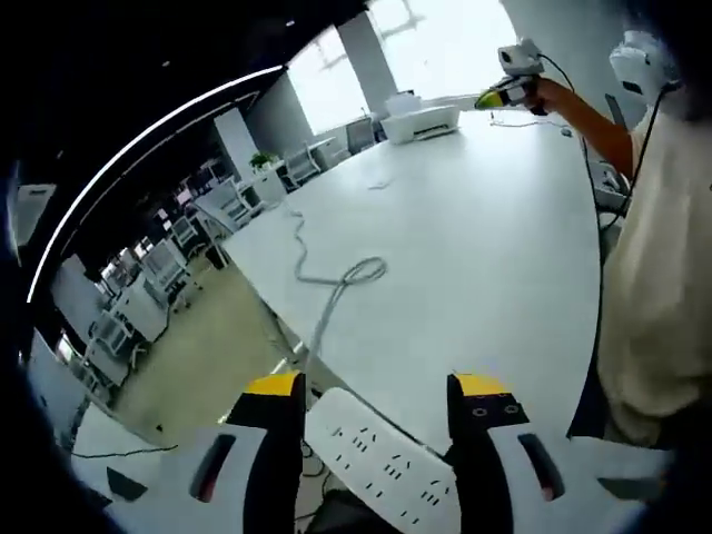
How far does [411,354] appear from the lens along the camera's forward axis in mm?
245

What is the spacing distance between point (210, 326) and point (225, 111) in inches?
192.91

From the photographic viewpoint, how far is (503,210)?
389mm

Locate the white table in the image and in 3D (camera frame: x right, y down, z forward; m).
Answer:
[490,223], at (0.209, -0.078, 0.374)

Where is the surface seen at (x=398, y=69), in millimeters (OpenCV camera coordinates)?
(348, -2614, 2258)

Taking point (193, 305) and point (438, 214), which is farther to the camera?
point (193, 305)

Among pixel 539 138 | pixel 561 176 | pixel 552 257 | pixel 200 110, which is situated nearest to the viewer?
pixel 552 257

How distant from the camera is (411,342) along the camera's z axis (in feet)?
0.844

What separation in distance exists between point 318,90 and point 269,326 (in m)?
4.087

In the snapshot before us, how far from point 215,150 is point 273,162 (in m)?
2.753

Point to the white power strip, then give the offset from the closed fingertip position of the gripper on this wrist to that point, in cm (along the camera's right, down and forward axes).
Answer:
(384, 465), offset (1.3, 12.0, 2.3)

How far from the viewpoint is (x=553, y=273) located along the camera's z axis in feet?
0.807

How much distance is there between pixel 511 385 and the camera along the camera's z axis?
17.4 cm

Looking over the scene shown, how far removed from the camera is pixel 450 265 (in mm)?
330

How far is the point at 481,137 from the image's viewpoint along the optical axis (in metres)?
0.863

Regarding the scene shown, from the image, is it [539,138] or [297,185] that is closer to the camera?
[539,138]

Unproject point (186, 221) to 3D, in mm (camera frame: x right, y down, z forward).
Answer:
(-3867, -939, 3653)

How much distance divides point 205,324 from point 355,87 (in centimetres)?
377.2

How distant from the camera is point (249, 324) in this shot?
1636mm
